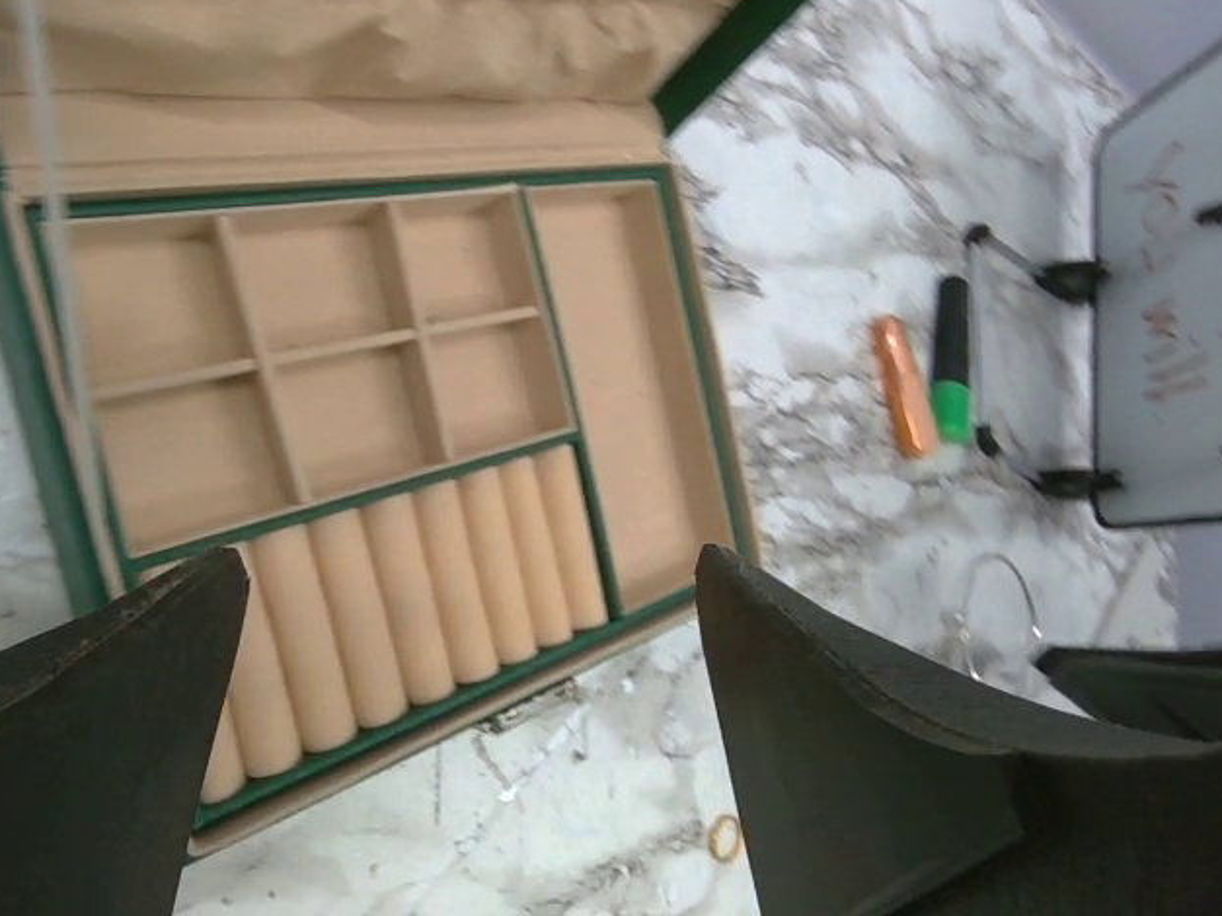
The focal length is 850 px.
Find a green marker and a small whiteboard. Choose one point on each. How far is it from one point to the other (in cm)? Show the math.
Green marker: pixel (952, 342), depth: about 51.7 cm
Small whiteboard: pixel (1215, 287), depth: about 50.3 cm
Offset in the image plane: about 15.6 cm
Depth offset = 51.7 - 50.3 = 1.4 cm
Straight-line distance = sqrt(offset in the image plane^2 + depth offset^2) = sqrt(15.6^2 + 1.4^2) = 15.7 cm
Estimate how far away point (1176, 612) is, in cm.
70.8
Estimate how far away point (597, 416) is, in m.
0.313
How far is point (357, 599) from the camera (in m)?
0.238
